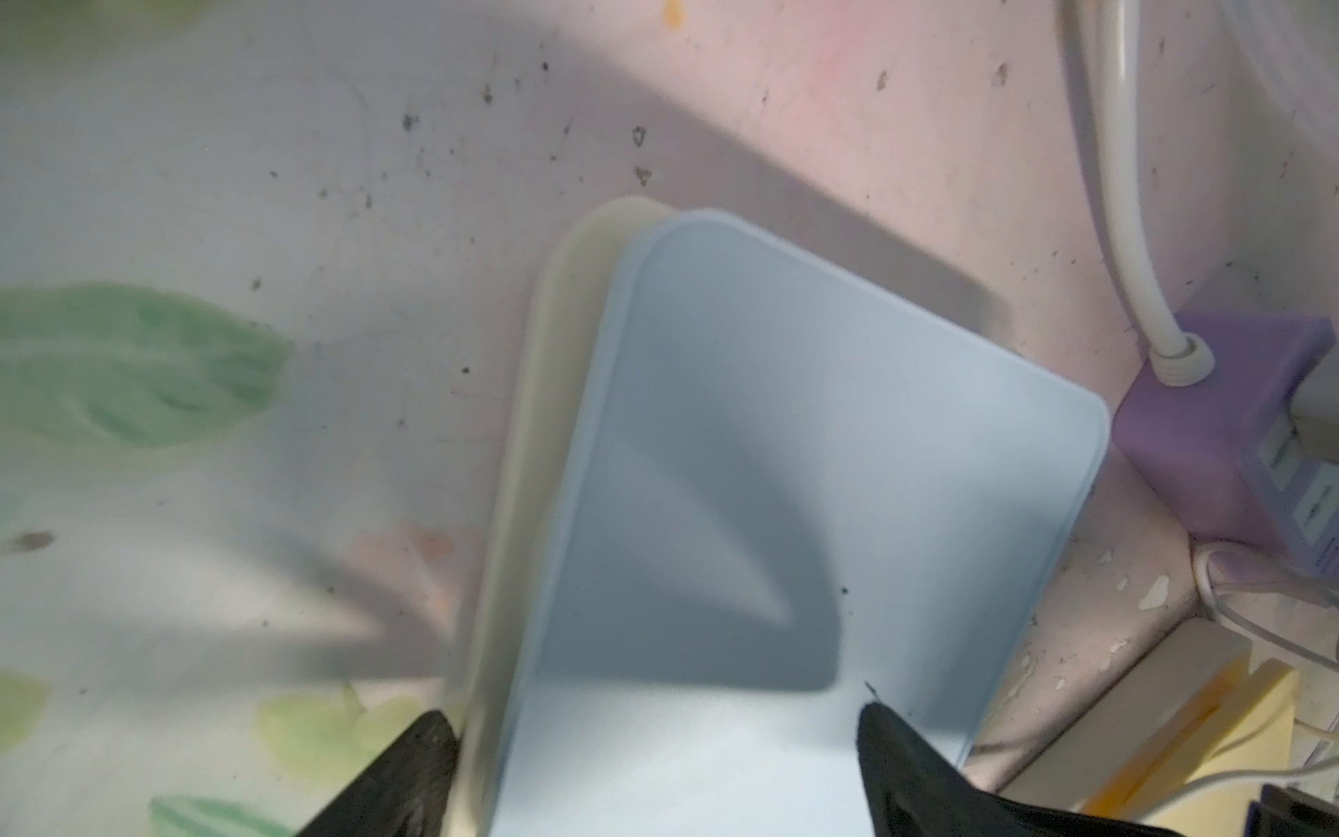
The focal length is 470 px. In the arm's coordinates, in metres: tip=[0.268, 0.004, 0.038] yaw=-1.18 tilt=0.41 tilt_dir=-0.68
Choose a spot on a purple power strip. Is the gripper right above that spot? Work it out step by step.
Purple power strip: pixel (1211, 443)
Going straight down, the gripper lands at: (617, 630)
Offset right in the image ≈ 0.188 m
Offset up in the image ≈ 0.035 m
Image right, in the arm's axes = (cos(yaw), sin(yaw)) = (cos(-1.18), sin(-1.18)) = (0.381, -0.925)
Image up, in the arm's axes = (-sin(yaw), cos(yaw)) = (0.925, 0.381)
Move = offset right × image right + offset up × image up = 0.188 × (0.381, -0.925) + 0.035 × (0.925, 0.381) = (0.104, -0.161) m
Target = tip + move = (0.268, 0.004) + (0.104, -0.161) = (0.372, -0.157) m
Length of the move = √(0.104² + (-0.161)²) = 0.192 m
Lined up (within 0.02 m)? 0.192 ≥ 0.02, so no
